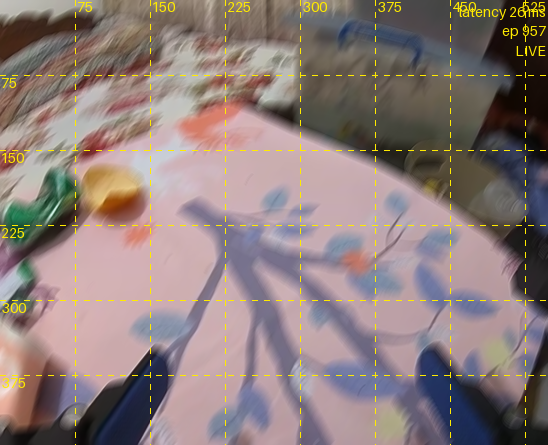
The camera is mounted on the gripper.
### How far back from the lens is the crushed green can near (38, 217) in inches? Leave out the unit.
10.1

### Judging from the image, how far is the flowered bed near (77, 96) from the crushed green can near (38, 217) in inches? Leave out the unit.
43.4

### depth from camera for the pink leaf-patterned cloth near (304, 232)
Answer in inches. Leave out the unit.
11.5

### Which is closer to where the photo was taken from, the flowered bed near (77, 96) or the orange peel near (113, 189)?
orange peel

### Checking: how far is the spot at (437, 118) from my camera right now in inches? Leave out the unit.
20.1

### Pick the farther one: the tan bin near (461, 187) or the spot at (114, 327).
tan bin near (461, 187)

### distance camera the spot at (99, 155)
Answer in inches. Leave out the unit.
17.8

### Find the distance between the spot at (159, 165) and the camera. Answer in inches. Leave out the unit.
15.7

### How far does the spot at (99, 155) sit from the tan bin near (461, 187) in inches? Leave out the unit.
25.6

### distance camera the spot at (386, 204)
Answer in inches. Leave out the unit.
13.1

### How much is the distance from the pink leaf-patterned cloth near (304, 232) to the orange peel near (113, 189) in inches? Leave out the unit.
8.6

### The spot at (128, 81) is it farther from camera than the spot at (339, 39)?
Yes.

